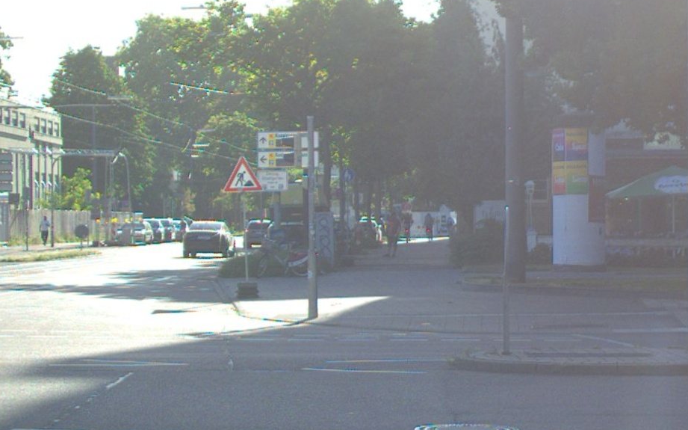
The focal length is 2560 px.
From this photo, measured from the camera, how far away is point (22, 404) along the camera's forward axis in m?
20.8

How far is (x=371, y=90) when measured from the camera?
7691cm

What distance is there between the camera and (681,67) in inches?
1775

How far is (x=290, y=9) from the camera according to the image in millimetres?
78318

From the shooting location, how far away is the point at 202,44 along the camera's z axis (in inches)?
3118

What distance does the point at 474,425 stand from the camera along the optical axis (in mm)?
19435

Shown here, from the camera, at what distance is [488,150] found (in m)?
72.3

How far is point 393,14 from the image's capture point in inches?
2982

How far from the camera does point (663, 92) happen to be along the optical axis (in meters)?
46.3

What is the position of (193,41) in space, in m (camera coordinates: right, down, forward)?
(-4.60, -5.30, 79.15)
